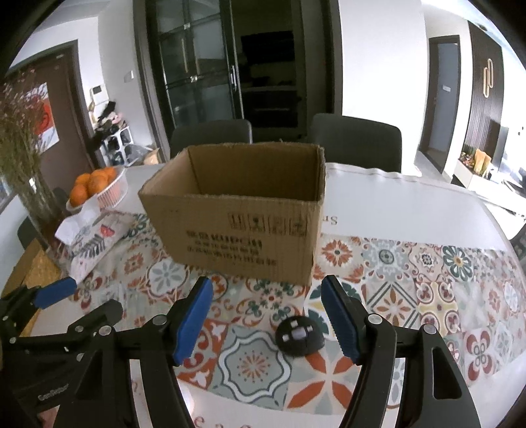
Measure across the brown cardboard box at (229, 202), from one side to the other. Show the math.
Physical size: about 20.4 cm
Edges: (220, 271), (238, 143)
Apparent size = sqrt((238 - 220)^2 + (271 - 143)^2) = 129 px
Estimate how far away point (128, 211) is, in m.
0.48
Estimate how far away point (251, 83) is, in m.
2.42
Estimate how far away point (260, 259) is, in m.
0.26
